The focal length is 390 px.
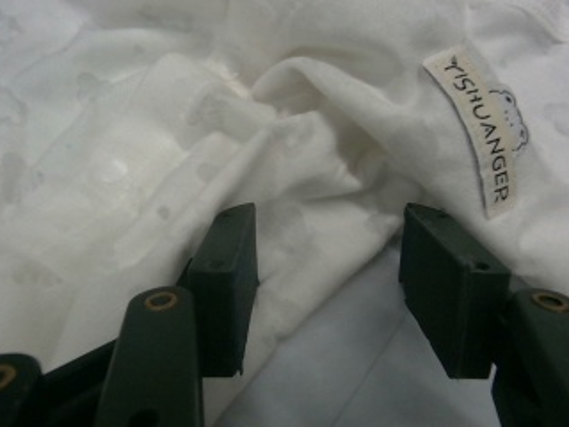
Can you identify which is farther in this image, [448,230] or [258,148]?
[258,148]

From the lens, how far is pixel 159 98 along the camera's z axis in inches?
4.52

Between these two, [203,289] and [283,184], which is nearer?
[203,289]

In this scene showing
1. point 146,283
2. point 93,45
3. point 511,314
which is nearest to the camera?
point 511,314

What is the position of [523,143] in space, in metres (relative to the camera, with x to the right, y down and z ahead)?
(0.051, -0.015, 0.081)

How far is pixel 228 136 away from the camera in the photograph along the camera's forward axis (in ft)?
0.348

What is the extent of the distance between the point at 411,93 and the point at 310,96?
0.093 ft

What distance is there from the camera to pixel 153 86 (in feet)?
0.387

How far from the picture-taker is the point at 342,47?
0.295 feet

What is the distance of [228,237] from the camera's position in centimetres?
8.1

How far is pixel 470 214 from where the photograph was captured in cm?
8.0

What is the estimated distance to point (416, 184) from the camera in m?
0.090

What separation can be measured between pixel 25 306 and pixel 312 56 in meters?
0.103

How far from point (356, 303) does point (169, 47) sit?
0.104m

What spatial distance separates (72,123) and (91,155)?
16 mm

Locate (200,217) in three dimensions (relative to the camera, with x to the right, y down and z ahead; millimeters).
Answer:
(-20, 1, 92)

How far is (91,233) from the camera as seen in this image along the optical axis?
0.116m

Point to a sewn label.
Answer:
[482, 134]
